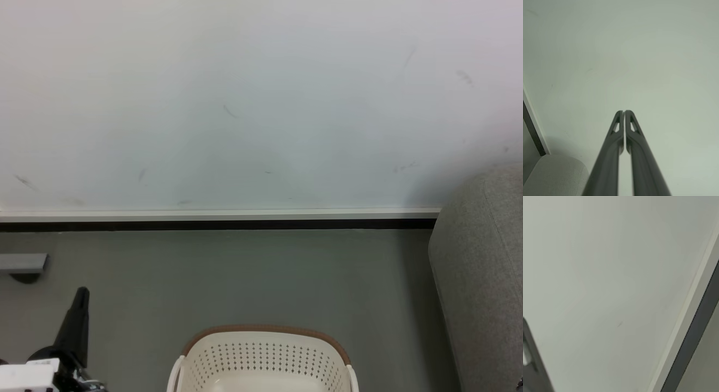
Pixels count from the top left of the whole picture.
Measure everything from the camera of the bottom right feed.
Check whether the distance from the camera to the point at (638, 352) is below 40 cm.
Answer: No
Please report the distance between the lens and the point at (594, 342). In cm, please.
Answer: The depth of the point at (594, 342) is 69.1 cm.
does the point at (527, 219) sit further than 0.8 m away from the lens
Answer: No
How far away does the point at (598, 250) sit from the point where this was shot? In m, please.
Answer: Along the camera's viewing axis, the point at (598, 250) is 0.599 m out.
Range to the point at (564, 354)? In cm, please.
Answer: From where the picture was taken, the point at (564, 354) is about 68.1 cm away.
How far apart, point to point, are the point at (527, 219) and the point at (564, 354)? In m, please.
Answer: As the crow flies, the point at (527, 219) to the point at (564, 354) is 0.306 m.
